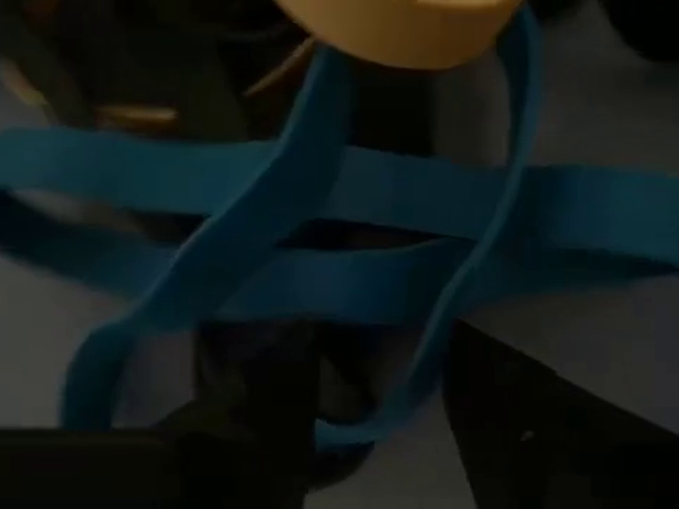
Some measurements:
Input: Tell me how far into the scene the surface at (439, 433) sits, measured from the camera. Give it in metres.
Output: 0.113 metres.
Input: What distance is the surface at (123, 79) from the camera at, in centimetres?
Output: 9.7 centimetres.
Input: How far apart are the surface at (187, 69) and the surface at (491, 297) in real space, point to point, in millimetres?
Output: 78 millimetres.
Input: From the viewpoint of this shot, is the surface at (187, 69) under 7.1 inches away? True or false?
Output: True.
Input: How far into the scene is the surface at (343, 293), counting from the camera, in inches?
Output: 3.7 inches.
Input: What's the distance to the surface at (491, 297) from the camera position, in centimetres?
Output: 9.6 centimetres.
